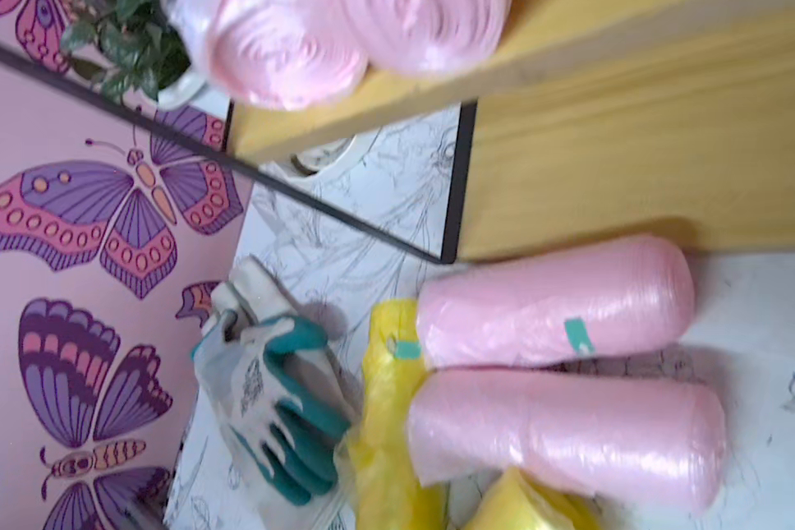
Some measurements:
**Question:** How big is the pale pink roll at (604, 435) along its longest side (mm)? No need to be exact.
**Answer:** 149

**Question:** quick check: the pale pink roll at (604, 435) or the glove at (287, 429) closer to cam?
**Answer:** pale pink roll

